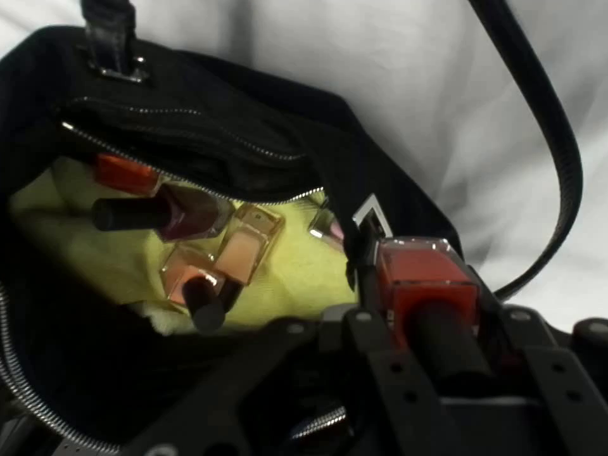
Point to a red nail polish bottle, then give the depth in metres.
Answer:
(425, 266), 0.147 metres

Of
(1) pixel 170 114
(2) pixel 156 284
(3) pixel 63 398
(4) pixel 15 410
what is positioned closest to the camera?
(1) pixel 170 114

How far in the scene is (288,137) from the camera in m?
0.215

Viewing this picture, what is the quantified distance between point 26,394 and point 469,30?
278mm

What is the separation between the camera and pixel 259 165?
0.837 feet

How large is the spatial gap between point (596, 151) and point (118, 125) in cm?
24.9

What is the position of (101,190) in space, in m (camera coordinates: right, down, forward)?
(-0.126, -0.023, 0.298)

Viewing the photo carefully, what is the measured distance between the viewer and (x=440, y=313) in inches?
5.09

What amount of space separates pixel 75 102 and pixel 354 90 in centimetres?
14.1

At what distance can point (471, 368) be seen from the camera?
0.351ft

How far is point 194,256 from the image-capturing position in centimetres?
29.3

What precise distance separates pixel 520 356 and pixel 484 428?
0.074 ft

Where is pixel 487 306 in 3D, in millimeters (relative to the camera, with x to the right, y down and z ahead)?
(54, 23, 133)

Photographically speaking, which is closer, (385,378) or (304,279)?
(385,378)

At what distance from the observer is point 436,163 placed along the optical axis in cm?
27.4

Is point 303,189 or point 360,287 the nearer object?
point 360,287

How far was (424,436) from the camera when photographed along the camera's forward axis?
7.5cm

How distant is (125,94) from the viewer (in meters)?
0.203
